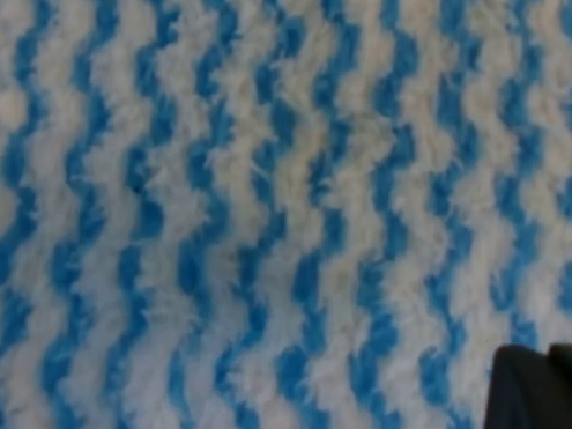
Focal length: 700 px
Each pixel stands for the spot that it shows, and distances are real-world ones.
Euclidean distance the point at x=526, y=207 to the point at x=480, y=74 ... 0.034 m
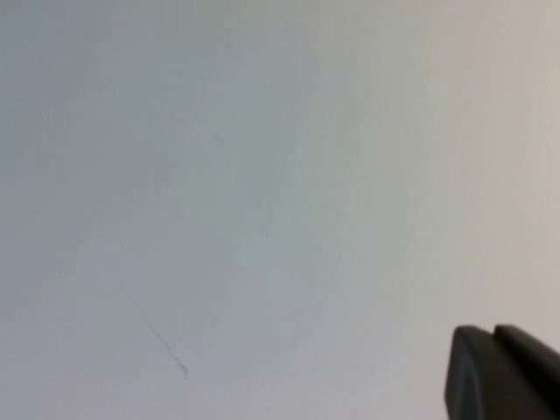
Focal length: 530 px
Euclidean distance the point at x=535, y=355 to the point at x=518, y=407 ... 0.020 m
